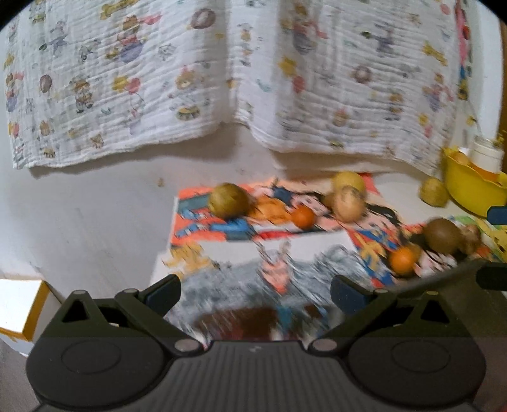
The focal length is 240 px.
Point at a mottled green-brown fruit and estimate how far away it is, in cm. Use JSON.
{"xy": [227, 201], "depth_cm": 33.0}
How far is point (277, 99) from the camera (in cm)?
28.0
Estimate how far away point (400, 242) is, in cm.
29.8
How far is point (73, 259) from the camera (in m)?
0.486
